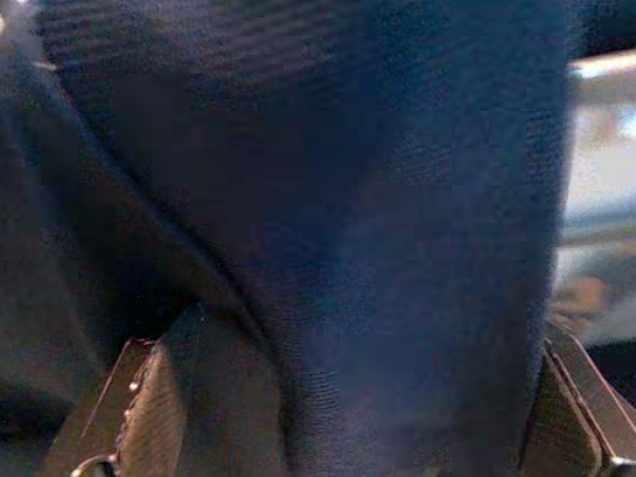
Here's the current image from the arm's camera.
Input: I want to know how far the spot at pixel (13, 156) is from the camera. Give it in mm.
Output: Looks like 72 mm.
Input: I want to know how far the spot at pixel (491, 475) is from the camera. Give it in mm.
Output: Looks like 100 mm.
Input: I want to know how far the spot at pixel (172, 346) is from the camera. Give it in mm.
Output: Looks like 83 mm.
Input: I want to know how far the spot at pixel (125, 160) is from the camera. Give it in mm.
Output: Looks like 71 mm.
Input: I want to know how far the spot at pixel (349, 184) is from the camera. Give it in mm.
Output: Looks like 66 mm.
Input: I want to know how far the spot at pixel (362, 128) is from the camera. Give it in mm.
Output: Looks like 61 mm.
